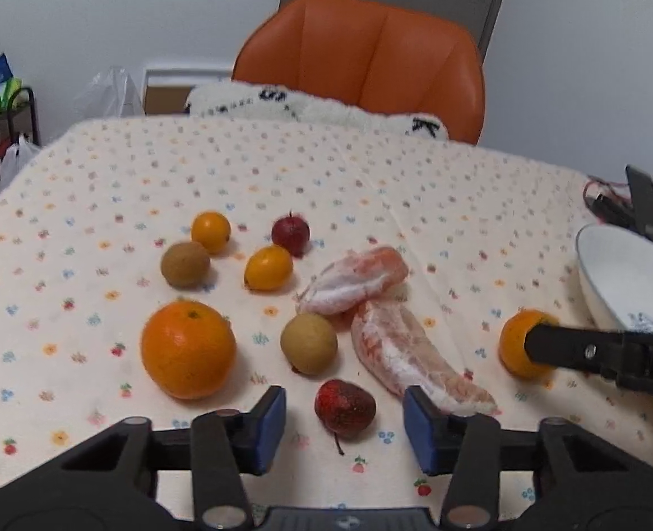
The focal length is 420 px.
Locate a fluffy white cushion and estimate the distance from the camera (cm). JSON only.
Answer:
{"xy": [318, 110], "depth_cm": 70.0}

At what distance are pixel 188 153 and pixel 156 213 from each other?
0.107 meters

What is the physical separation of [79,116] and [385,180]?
1.355 m

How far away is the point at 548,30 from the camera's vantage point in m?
1.172

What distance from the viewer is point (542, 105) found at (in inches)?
49.28

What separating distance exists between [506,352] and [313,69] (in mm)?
713

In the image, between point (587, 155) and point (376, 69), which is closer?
point (376, 69)

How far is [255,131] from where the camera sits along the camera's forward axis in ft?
1.388

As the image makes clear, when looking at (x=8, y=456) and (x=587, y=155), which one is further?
(x=587, y=155)

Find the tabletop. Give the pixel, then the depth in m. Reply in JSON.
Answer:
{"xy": [72, 202], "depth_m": 0.274}

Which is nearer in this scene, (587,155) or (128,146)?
(128,146)

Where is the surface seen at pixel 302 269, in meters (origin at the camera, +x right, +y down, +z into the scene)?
(-0.015, 0.003, 0.253)

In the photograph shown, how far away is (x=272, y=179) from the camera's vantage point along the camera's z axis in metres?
0.342

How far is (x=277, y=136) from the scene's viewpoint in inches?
16.53

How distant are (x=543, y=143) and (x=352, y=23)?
0.875m

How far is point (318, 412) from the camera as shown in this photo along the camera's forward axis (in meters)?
0.163

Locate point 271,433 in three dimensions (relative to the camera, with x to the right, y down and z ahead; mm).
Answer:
(-17, 51, 120)

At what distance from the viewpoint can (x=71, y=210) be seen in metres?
0.265

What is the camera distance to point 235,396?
17.6cm

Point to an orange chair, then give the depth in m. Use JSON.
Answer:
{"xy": [369, 62], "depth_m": 0.758}
